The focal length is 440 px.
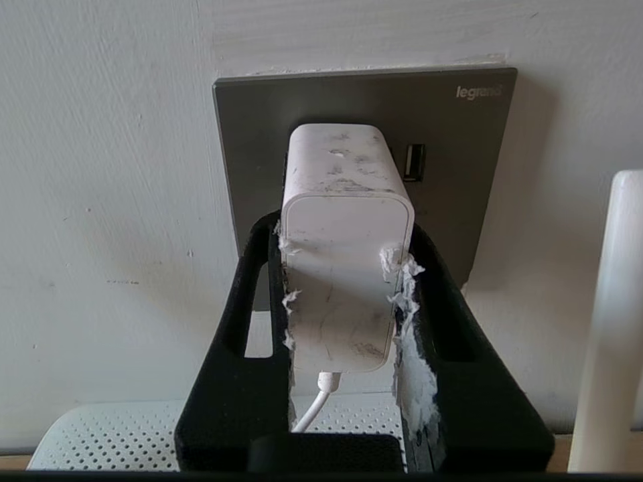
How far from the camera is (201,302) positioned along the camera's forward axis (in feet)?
0.63

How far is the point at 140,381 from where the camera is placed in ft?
0.72

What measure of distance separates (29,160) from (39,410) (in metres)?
0.15

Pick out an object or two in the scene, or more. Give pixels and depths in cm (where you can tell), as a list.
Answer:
- wall socket [364,100]: 13.5 cm
- adapter [343,241]
- white stick antenna [625,314]

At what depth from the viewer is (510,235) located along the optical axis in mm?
180

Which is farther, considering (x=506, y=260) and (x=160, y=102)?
(x=506, y=260)

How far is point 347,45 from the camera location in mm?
138

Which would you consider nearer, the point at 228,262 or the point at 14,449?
the point at 228,262

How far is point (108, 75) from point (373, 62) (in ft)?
0.29

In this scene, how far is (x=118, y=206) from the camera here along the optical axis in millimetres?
166

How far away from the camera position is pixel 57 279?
0.599 feet

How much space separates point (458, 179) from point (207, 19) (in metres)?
0.10

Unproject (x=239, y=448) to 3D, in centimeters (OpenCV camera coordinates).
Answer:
(-1.3, 3.1, 6.4)

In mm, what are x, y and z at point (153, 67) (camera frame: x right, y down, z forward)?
(-56, -58, 141)

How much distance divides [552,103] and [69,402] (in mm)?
264

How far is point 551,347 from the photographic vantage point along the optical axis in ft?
0.71

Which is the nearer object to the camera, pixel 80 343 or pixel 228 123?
pixel 228 123

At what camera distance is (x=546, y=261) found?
0.19 meters
